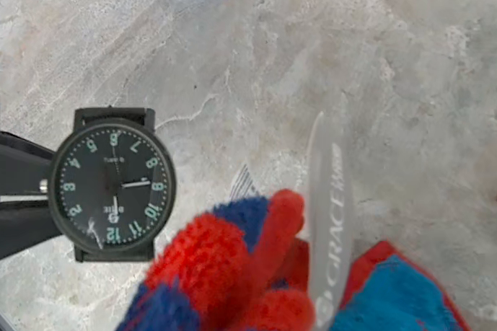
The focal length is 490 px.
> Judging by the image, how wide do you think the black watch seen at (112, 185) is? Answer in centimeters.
3.9 cm
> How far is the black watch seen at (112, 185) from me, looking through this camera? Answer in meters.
0.150 m
